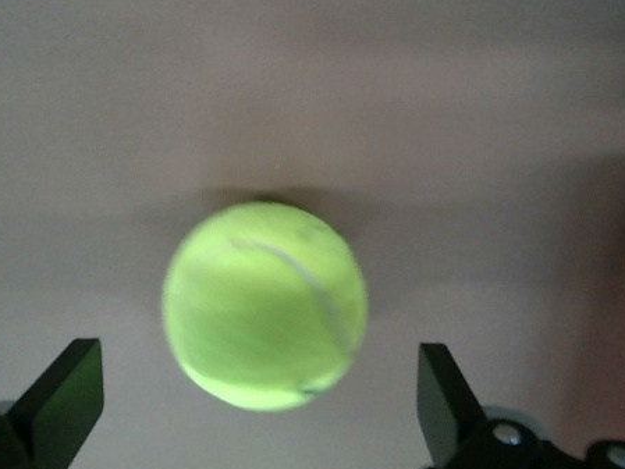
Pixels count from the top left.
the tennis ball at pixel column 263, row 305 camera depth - 17 cm
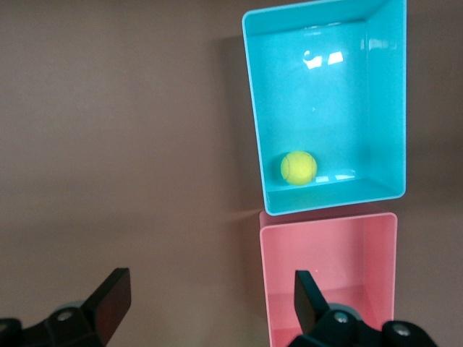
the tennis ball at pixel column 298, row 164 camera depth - 52 cm
